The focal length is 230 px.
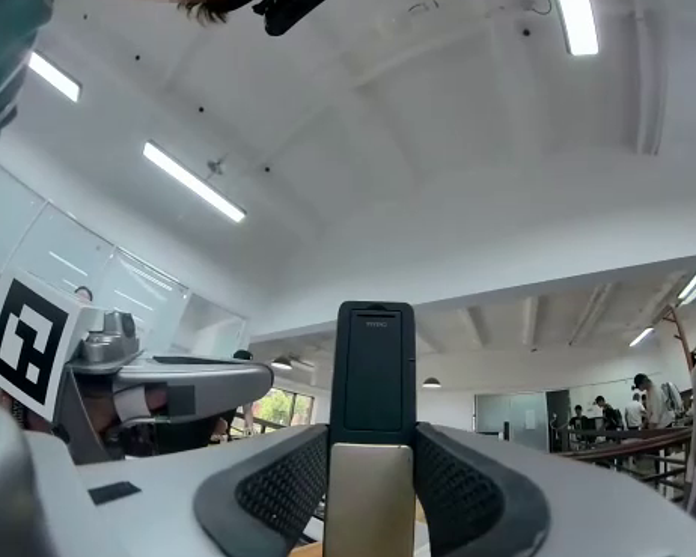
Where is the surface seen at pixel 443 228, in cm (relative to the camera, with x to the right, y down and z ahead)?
(91.2, -50.8, 209.3)

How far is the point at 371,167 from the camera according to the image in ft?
8.293

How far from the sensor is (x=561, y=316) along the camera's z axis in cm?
358.1

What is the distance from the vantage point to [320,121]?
2.175 meters

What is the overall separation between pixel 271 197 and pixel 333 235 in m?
0.984

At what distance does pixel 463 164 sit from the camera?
2.233 metres

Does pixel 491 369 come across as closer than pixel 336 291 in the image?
No

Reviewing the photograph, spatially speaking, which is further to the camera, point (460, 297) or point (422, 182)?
point (422, 182)

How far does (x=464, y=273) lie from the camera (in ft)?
5.589

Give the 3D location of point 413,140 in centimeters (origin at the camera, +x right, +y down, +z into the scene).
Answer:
(64.2, -144.9, 217.5)

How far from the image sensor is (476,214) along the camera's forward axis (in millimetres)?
1935

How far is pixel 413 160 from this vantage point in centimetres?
235.0

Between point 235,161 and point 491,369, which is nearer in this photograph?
point 235,161

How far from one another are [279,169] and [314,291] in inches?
61.41

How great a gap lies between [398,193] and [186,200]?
109.32 inches

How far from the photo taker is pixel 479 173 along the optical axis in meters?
2.179

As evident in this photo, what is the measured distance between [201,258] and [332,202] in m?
1.917

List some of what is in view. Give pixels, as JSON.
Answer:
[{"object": "remote control", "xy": [372, 422]}]
